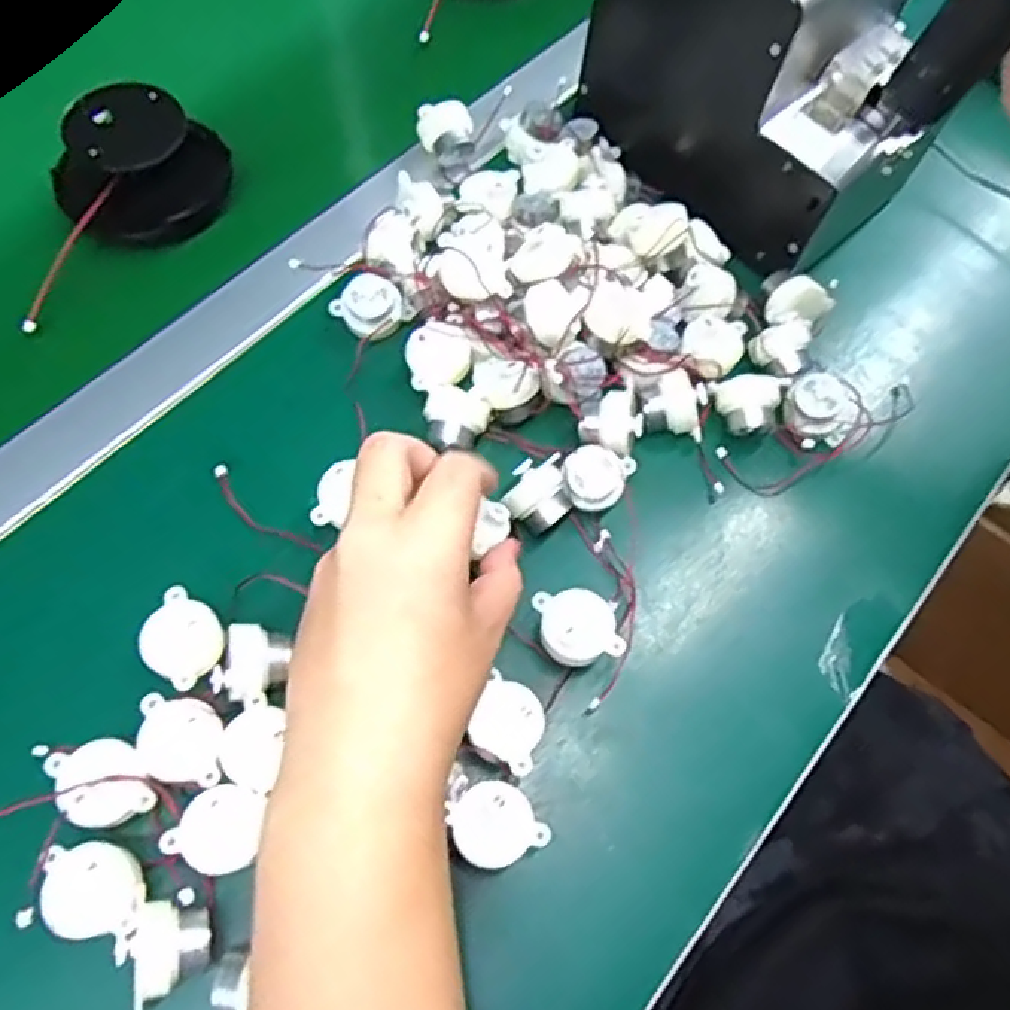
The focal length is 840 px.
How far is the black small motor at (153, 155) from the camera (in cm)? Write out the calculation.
Edges: (50, 173), (233, 173)
Physical size ~ 10.1 cm
Apparent size = 233 - 50 = 183 px
Distance = focal length * physical size / apparent size = 840 * 10.1 / 183 = 46.4 cm
